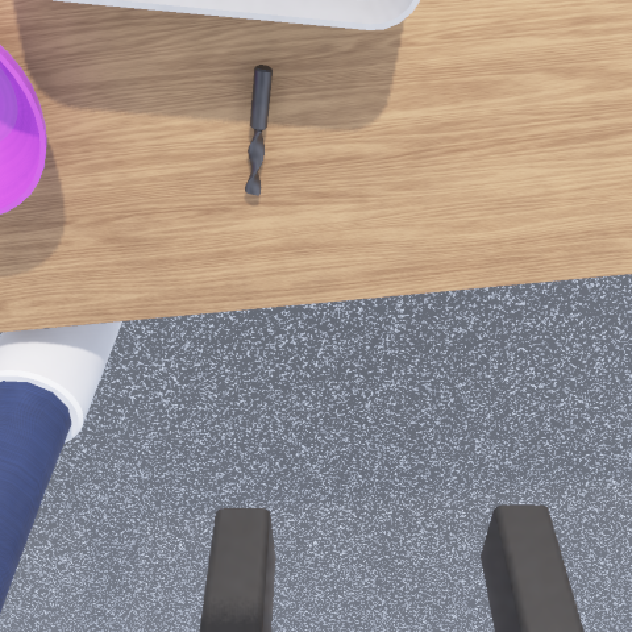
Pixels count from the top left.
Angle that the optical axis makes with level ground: 51°
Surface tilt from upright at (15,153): 44°
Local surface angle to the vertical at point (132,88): 90°
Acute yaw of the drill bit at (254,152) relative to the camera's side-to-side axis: 82°
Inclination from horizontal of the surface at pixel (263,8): 89°
